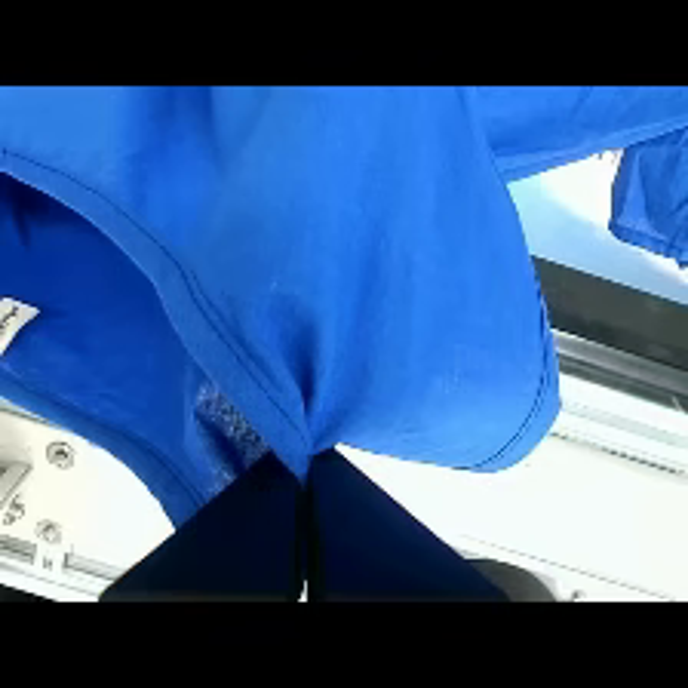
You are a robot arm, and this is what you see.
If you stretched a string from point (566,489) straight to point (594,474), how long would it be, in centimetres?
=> 1.9
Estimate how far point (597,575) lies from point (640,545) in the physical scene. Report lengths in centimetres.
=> 3.4
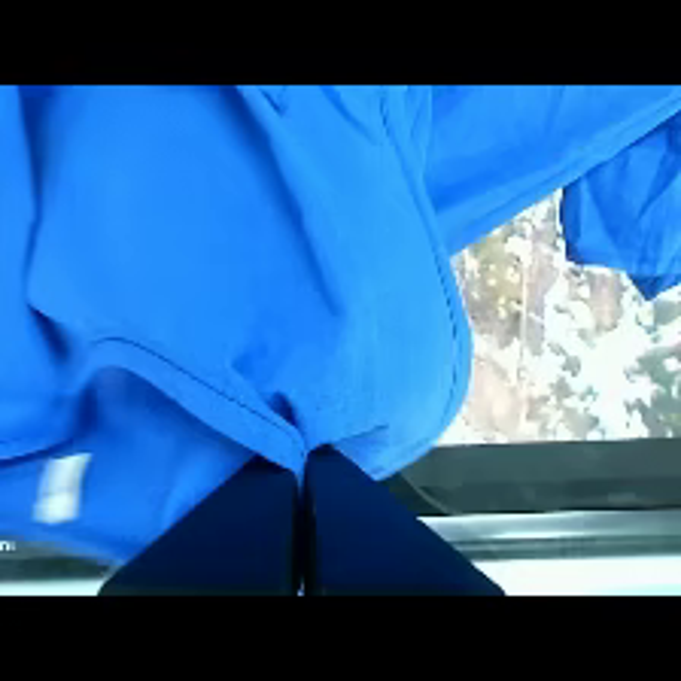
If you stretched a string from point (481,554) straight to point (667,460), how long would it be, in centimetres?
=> 9.6
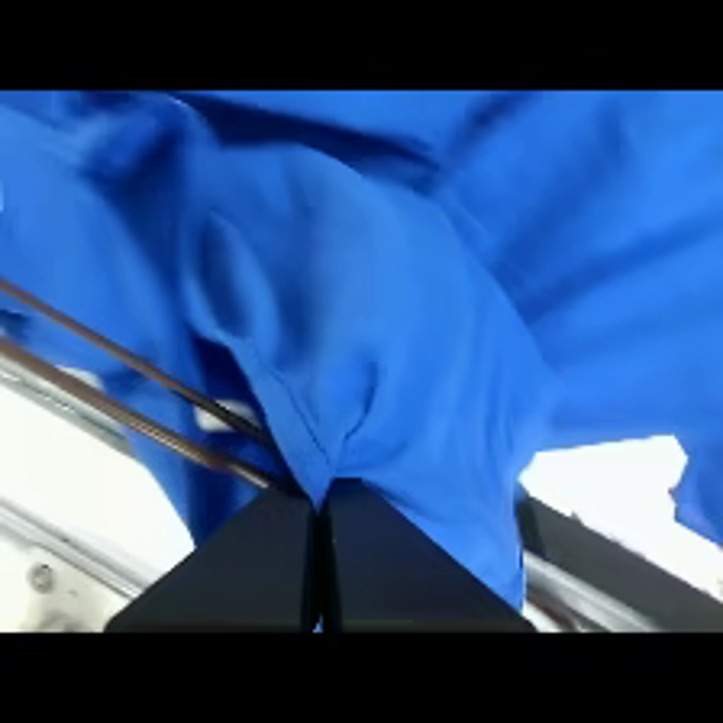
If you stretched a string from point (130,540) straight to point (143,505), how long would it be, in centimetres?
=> 2.8
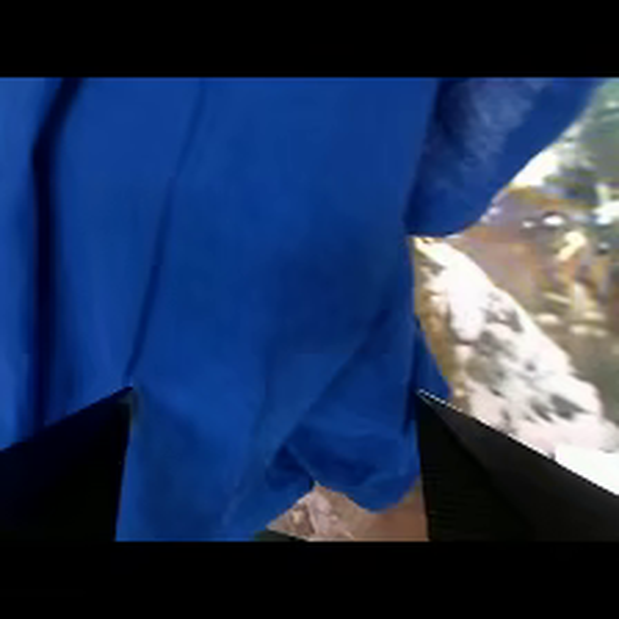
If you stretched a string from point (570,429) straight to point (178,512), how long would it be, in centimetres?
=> 11.7
